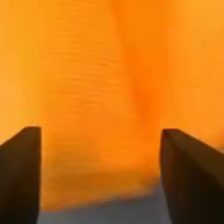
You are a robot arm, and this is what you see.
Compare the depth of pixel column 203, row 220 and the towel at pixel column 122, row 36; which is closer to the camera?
Pixel column 203, row 220.

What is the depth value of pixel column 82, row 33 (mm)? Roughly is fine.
161 millimeters.

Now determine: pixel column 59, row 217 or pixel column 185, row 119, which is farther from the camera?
Pixel column 59, row 217.

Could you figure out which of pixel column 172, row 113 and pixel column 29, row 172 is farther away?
Pixel column 172, row 113.

